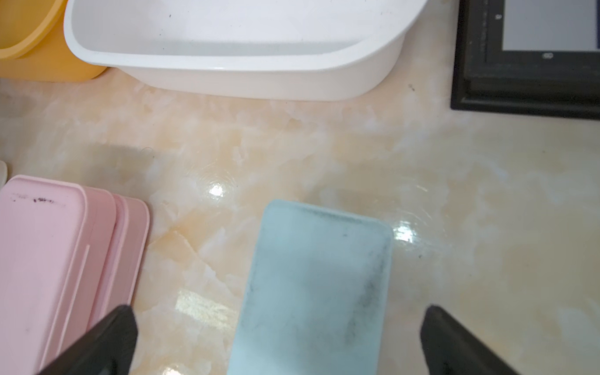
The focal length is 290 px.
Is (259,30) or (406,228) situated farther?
(259,30)

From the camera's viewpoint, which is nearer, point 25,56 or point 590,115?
point 590,115

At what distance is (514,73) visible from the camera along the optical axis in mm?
147

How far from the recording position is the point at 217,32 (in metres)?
0.246

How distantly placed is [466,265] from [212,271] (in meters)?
0.158

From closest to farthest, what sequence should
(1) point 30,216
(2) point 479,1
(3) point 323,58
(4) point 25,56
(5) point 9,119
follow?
(3) point 323,58 → (2) point 479,1 → (1) point 30,216 → (4) point 25,56 → (5) point 9,119

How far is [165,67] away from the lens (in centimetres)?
16.2

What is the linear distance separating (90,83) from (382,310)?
32.7 cm

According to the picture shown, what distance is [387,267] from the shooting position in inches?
5.24

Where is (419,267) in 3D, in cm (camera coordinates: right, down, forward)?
(6.8, 4.2, 17.8)

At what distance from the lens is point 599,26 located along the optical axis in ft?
0.468

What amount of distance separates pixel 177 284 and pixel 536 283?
0.712 ft

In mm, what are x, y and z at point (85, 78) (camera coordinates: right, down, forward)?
(-210, -100, 266)

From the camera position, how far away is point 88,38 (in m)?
0.202

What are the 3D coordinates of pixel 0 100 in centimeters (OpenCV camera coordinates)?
(-35.5, -9.5, 31.5)

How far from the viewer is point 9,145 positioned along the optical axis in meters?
0.294

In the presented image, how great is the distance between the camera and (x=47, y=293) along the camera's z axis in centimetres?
16.7

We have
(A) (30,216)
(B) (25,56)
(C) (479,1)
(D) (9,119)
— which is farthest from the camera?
(D) (9,119)

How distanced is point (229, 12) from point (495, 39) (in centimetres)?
20.2

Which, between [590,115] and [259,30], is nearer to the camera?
[590,115]

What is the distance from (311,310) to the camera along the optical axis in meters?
0.137

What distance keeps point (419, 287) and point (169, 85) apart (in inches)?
8.49

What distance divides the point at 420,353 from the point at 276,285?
0.090 metres
